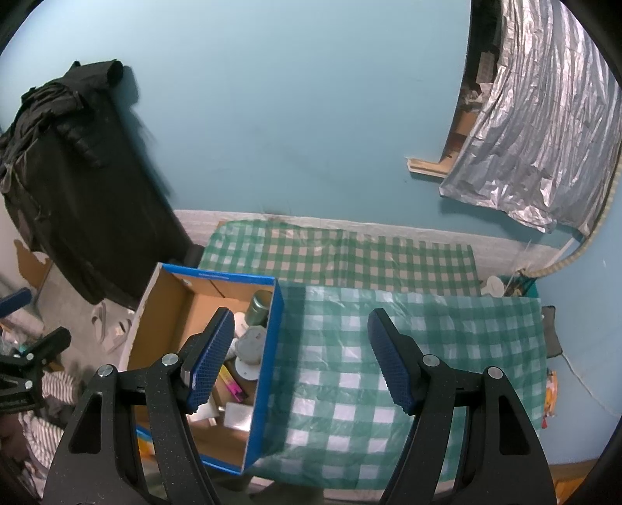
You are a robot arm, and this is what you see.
depth reading for the green checked cloth at (369, 369) (centimeters) = 37.7
lens-to-surface at (193, 102) distance (centimeters) = 59.4
line length the surface at (227, 203) to the surface at (237, 74) (centimeters) = 56.5
